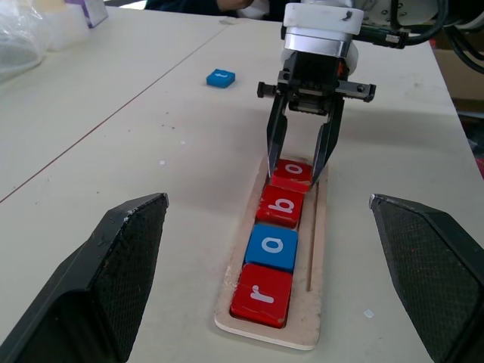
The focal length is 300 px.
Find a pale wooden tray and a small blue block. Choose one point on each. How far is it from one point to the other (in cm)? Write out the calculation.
Pale wooden tray: at (299, 334), depth ≈ 15.8 cm
Small blue block: at (221, 79), depth ≈ 38.3 cm
Gap in the image plane ≈ 22.4 cm
Depth gap = 38.3 − 15.8 = 22.5 cm
Total distance = √(gap in the image plane² + depth gap²) = √(22.4² + 22.5²) = 31.7 cm
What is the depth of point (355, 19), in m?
0.187
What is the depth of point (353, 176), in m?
0.260
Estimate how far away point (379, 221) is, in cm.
9.8
